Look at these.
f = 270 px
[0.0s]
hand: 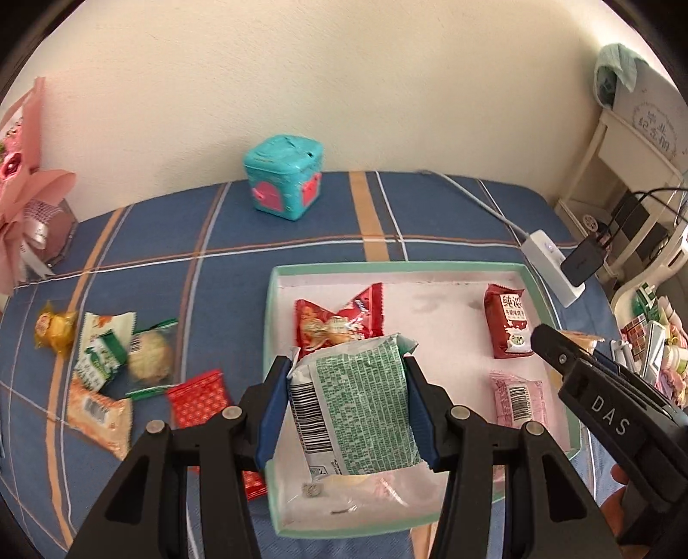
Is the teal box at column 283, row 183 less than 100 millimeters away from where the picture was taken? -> No
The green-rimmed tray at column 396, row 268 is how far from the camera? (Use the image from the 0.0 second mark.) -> About 261 millimeters
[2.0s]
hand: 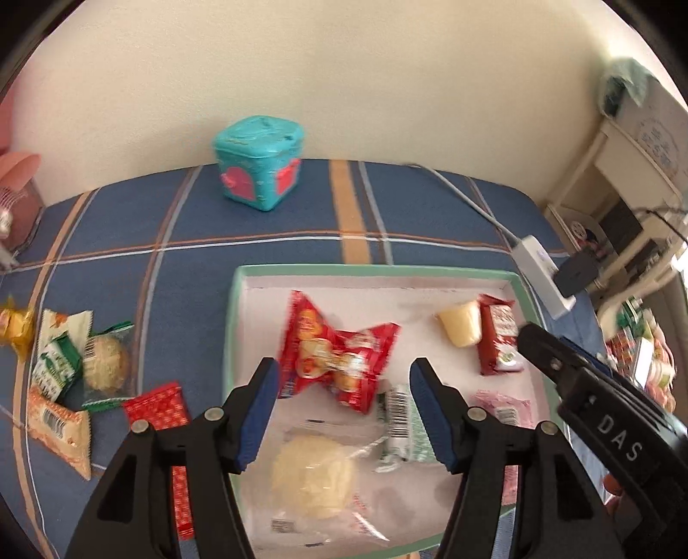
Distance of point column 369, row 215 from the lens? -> About 292 millimeters
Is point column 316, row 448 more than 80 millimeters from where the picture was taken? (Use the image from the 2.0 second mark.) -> Yes
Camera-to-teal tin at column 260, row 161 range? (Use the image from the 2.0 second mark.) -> About 218 millimeters
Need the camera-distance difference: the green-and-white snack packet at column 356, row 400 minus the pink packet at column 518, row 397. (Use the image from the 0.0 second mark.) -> About -81 millimeters
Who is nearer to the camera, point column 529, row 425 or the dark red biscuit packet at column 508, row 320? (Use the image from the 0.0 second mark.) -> Point column 529, row 425
